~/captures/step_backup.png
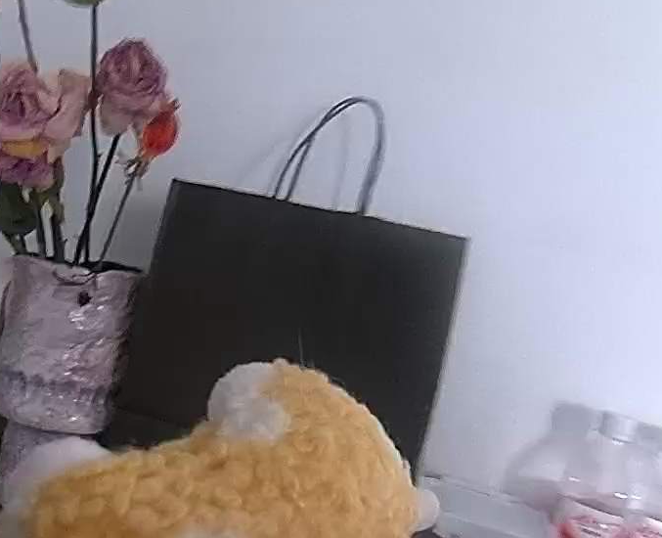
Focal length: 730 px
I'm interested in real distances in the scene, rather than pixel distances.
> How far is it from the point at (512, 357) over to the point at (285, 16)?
around 38.2 centimetres
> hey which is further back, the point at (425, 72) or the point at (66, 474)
the point at (425, 72)
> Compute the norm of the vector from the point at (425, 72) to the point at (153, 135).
around 29.1 centimetres
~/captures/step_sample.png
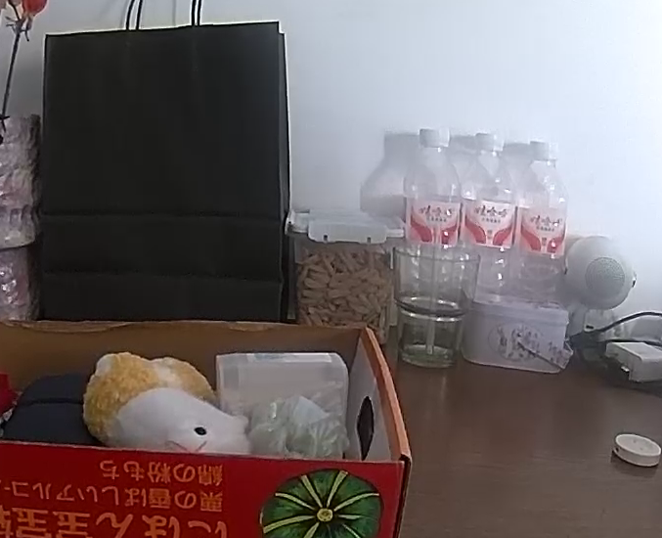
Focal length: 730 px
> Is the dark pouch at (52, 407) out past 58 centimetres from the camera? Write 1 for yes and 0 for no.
0
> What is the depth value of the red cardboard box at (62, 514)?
around 33.2 centimetres
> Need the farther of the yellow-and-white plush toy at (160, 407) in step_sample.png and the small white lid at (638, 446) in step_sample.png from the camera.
the small white lid
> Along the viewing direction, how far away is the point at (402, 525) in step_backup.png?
around 13.6 centimetres
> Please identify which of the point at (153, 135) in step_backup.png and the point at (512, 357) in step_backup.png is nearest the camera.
the point at (153, 135) in step_backup.png
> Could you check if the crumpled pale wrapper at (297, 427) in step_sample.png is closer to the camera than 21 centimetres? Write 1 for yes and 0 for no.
0
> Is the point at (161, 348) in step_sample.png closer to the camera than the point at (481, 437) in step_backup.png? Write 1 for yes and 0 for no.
1
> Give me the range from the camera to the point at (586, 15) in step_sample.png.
around 79.4 centimetres
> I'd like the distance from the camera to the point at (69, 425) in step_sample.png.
around 44.4 centimetres
